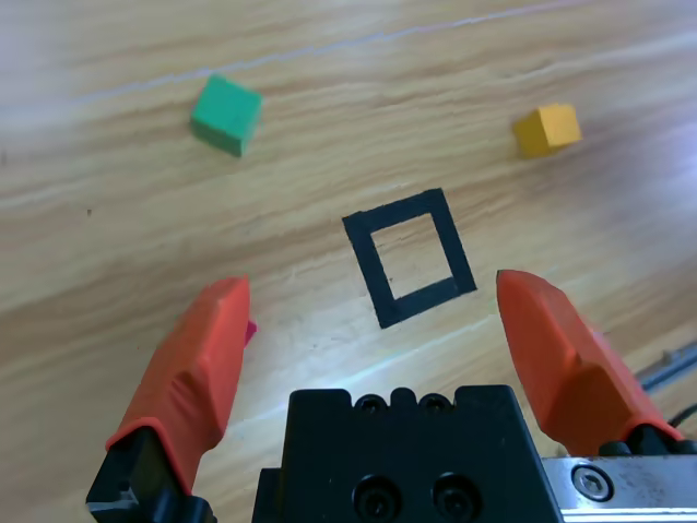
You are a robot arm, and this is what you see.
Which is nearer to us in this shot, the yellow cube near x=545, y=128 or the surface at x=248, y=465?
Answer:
the surface at x=248, y=465
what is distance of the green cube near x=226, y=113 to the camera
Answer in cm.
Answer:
32.1 cm
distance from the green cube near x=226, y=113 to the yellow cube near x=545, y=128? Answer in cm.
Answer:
28.3 cm
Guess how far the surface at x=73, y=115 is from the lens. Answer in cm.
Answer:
33.1 cm
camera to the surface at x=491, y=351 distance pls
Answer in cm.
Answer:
39.7 cm
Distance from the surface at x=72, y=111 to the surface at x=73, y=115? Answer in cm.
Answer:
0.3 cm
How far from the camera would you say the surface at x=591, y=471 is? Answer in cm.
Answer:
7.1 cm
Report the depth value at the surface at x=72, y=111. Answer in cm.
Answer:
33.1 cm
